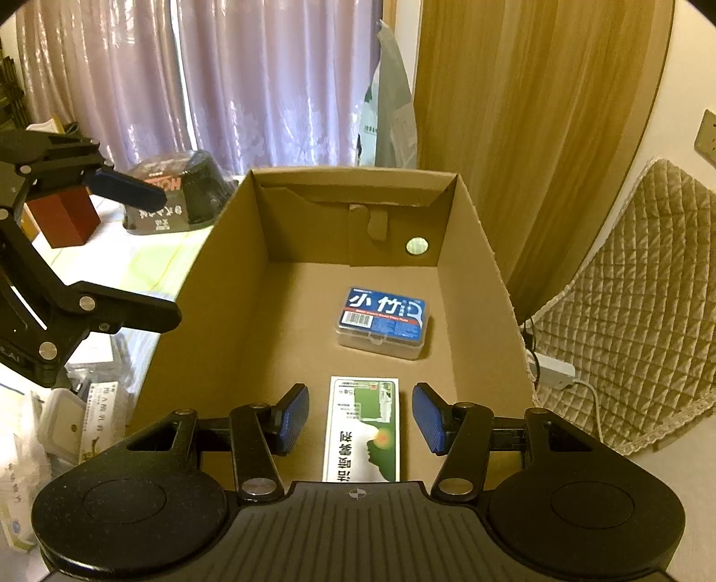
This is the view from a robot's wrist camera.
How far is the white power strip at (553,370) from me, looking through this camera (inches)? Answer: Roughly 23.4 in
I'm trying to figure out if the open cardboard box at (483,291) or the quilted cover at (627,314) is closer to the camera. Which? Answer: The open cardboard box
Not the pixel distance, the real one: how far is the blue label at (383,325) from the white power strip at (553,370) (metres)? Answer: Roughly 0.492 m
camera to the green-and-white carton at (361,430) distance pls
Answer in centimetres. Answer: Roughly 23.9 cm
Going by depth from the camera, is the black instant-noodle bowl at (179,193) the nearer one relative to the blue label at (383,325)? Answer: No
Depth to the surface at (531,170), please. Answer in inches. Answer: Roughly 21.2 in
